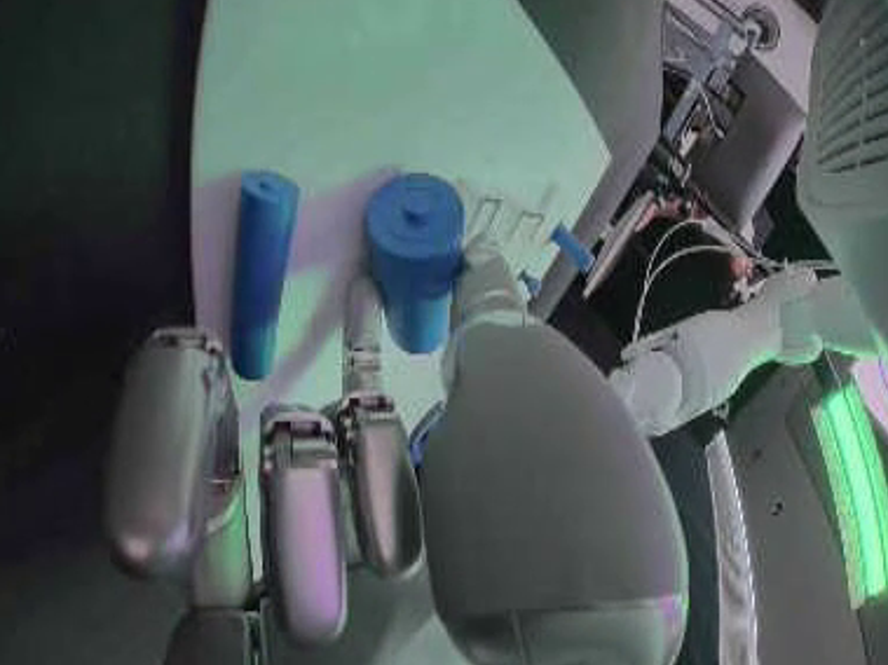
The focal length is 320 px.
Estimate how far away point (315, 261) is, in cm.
10.6
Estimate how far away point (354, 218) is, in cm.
10.8
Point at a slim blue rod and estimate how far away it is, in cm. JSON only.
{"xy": [261, 270], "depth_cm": 7.4}
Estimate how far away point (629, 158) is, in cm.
36.8
